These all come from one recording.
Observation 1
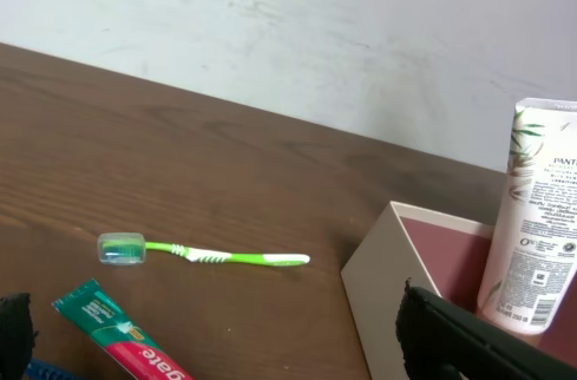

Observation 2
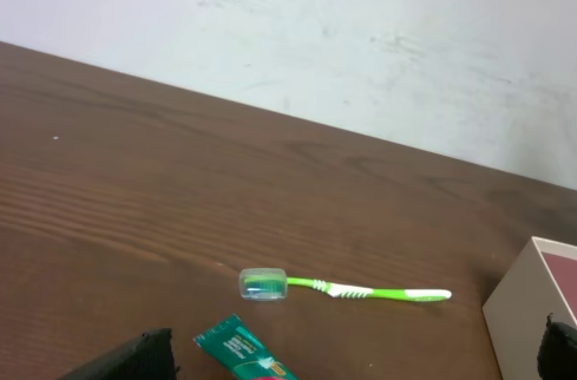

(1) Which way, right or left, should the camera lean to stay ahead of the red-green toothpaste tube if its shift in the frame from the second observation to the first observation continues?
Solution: left
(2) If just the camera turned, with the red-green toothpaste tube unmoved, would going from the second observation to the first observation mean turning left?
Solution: no
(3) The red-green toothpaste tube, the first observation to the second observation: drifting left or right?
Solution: right
